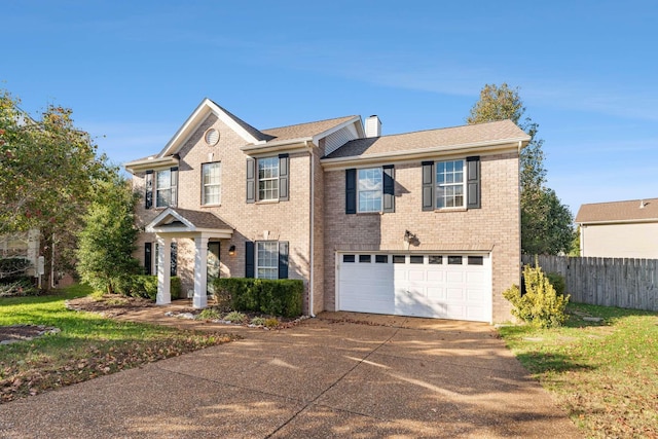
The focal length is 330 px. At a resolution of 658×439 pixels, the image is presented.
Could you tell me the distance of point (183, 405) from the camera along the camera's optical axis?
15.7 ft

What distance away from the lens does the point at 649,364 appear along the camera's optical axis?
6449 mm

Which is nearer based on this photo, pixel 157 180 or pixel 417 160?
pixel 417 160

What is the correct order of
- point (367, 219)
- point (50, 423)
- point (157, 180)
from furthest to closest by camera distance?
point (157, 180) → point (367, 219) → point (50, 423)

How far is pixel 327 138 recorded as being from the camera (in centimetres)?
1327

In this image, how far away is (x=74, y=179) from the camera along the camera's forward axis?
32.3ft

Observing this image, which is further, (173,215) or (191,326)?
(173,215)

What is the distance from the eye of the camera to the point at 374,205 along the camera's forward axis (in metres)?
12.2

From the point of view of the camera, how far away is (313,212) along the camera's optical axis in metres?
12.0

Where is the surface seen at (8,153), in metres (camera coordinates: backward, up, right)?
(-8.02, 1.58, -7.68)

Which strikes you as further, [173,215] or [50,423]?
[173,215]

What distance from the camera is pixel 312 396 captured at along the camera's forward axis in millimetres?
5121

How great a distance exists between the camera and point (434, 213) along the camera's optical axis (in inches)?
442

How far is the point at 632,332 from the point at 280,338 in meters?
9.43

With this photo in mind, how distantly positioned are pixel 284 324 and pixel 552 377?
7042mm

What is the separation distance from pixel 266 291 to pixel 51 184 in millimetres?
6922

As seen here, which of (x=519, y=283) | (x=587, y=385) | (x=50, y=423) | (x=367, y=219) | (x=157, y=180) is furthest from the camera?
(x=157, y=180)

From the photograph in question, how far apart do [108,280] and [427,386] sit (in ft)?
49.1

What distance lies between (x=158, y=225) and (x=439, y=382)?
456 inches

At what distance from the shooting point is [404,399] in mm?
5105

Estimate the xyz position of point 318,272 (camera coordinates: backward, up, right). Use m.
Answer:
(-12.32, -1.97, -0.40)

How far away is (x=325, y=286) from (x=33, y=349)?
27.2 feet

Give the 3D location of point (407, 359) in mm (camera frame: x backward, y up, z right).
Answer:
(-7117, -2977, 1675)
